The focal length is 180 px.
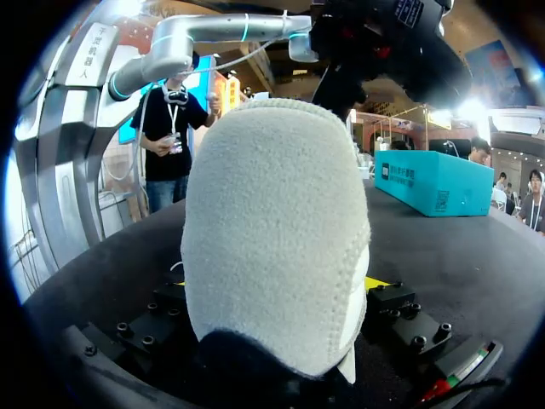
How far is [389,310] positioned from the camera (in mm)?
62

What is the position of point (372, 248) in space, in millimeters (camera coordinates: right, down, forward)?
(114, 50, 208)

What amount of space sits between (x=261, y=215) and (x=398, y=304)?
2.95 inches

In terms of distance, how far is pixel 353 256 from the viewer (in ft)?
0.14

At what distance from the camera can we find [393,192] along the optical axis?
46.0 centimetres

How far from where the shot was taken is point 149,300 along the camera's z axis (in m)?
0.11

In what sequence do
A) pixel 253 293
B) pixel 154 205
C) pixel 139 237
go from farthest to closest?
pixel 154 205 > pixel 139 237 > pixel 253 293

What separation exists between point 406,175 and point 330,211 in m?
0.47

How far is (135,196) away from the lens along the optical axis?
1501mm

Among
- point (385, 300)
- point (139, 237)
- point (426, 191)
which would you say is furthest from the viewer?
point (426, 191)

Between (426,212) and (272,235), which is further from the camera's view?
(426,212)

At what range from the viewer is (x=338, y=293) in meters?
0.04

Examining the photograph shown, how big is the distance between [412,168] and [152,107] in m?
1.17

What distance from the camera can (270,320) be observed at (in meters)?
0.04

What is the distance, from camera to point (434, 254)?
0.17 m

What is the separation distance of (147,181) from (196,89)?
0.92m

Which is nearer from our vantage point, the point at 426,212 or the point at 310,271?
the point at 310,271

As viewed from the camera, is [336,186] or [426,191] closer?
[336,186]

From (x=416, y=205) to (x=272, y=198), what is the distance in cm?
43.4

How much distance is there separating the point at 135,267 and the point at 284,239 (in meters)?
0.23

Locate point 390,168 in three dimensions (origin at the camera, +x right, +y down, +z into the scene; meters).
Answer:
(0.330, -0.129, 0.479)

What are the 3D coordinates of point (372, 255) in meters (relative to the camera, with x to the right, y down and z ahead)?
(0.106, 0.055, 0.194)

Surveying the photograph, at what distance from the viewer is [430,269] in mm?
145
